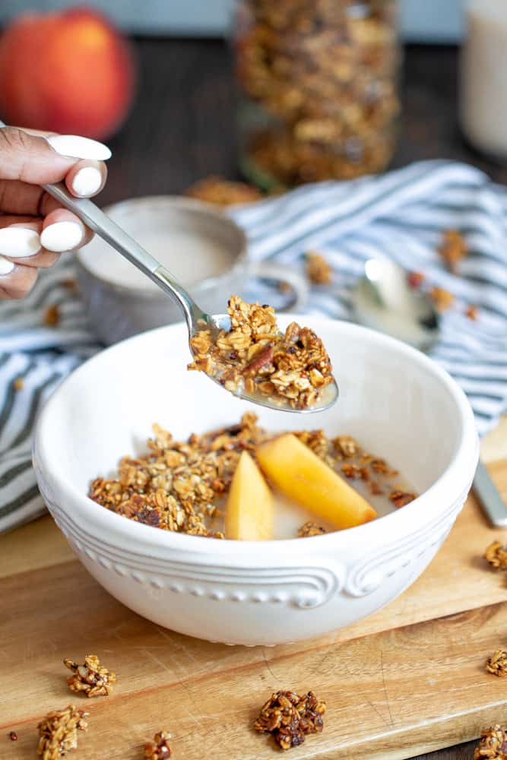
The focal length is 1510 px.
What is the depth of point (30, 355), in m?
0.695
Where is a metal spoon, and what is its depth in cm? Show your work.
Position in the image: (171, 288)
Endpoints: (0, 126), (319, 411)
Apparent size = √((319 − 0)² + (411 − 126)²) = 428 px
Actual size ≈ 15.4 cm
Depth = focal length × actual size / apparent size = 1510 × 15.4 / 428 = 54.3 cm
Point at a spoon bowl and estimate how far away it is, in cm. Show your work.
Position in the image: (395, 305)
Endpoints: (363, 276), (435, 343)
Apparent size = √((435 − 363)² + (343 − 276)²) = 98 px
Actual size ≈ 4.7 cm
Depth = focal length × actual size / apparent size = 1510 × 4.7 / 98 = 72.4 cm
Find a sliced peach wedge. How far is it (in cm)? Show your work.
Position in the image: (312, 482)
Endpoints: (260, 444), (366, 521)
Apparent size = √((366 − 260)² + (521 − 444)²) = 131 px
Actual size ≈ 4.8 cm
Depth = focal length × actual size / apparent size = 1510 × 4.8 / 131 = 55.3 cm
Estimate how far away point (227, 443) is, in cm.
58.6
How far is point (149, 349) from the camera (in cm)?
57.8
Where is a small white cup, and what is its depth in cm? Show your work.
Position in the image: (141, 296)
Endpoints: (79, 282), (300, 275)
Apparent size = √((300 − 79)² + (282 − 275)²) = 221 px
Actual size ≈ 10.1 cm
Depth = focal length × actual size / apparent size = 1510 × 10.1 / 221 = 69.0 cm
